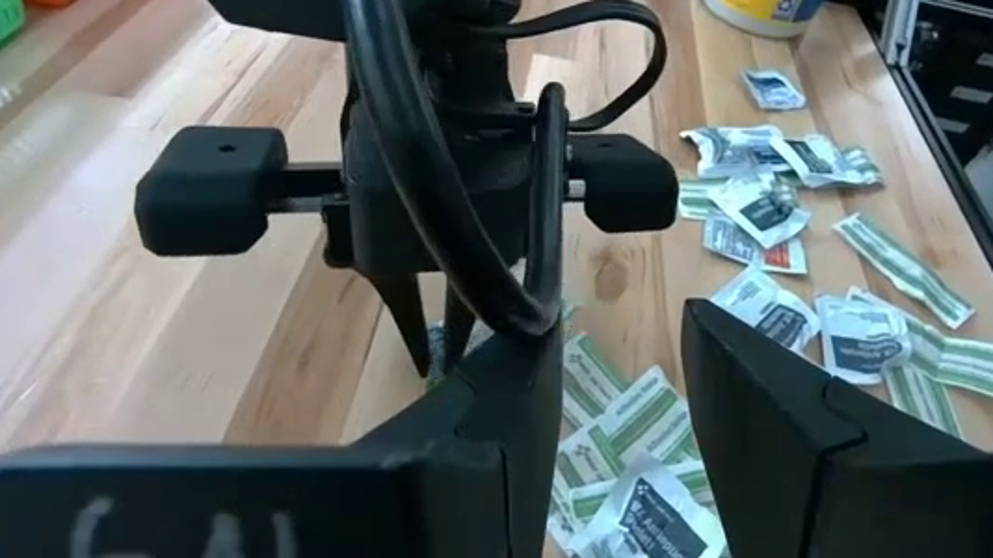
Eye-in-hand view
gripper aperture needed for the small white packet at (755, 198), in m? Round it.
0.05 m
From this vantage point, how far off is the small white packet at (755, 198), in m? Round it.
0.37 m
